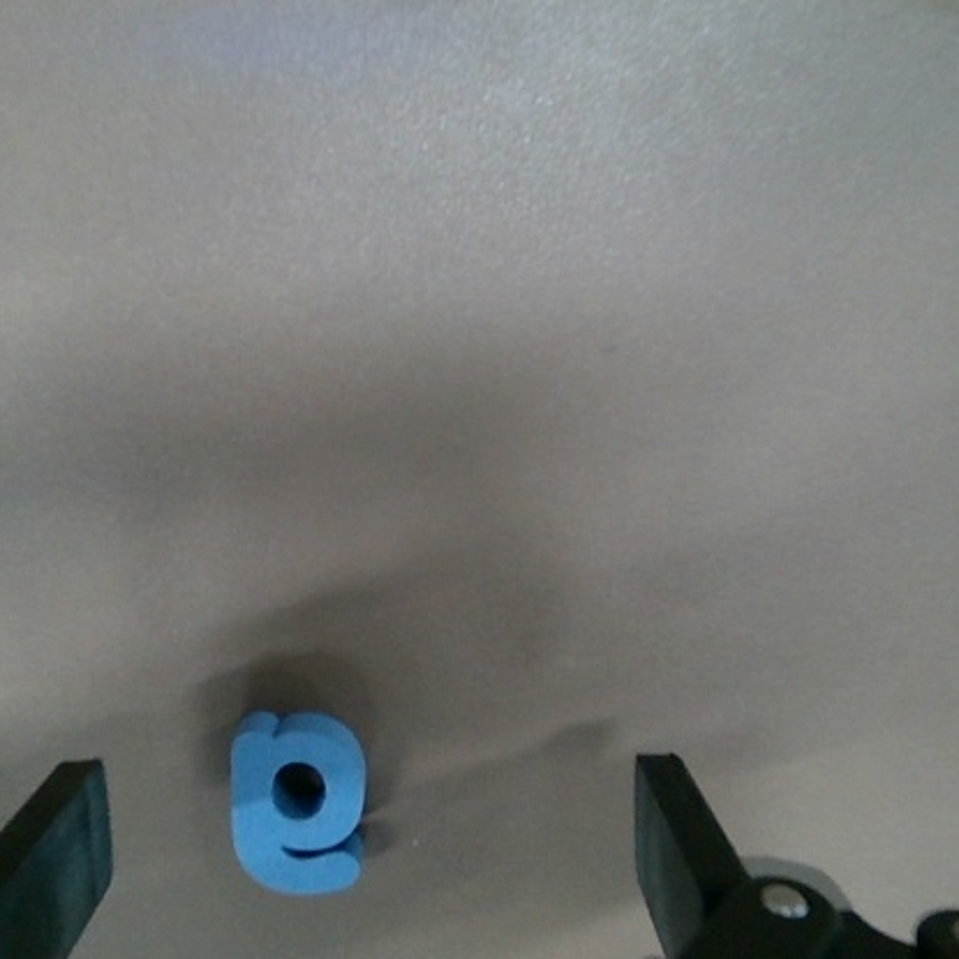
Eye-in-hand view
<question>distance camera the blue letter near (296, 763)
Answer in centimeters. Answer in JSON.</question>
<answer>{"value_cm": 16.5}</answer>
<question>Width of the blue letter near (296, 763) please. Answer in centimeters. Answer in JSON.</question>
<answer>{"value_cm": 2.3}</answer>
